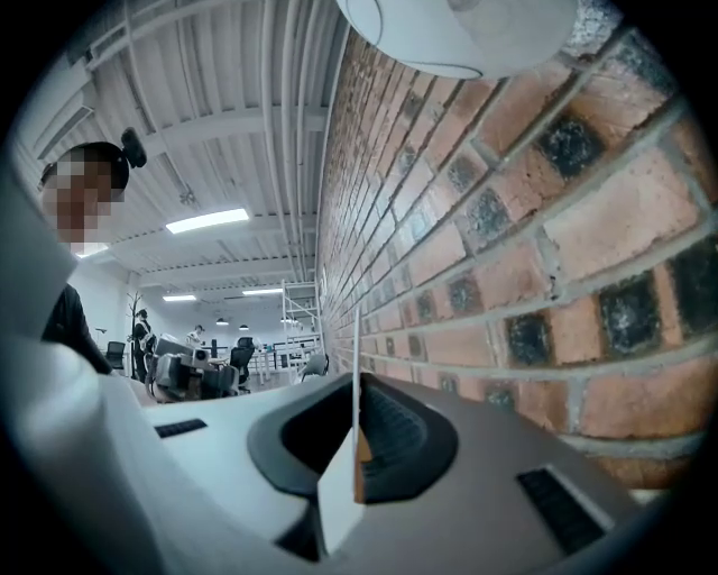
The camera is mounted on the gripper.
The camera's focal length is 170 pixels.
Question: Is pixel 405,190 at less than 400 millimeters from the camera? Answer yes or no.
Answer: yes

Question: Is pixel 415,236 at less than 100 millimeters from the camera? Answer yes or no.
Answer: no

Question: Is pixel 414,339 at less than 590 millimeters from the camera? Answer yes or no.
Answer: yes

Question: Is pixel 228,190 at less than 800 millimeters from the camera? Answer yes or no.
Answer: no

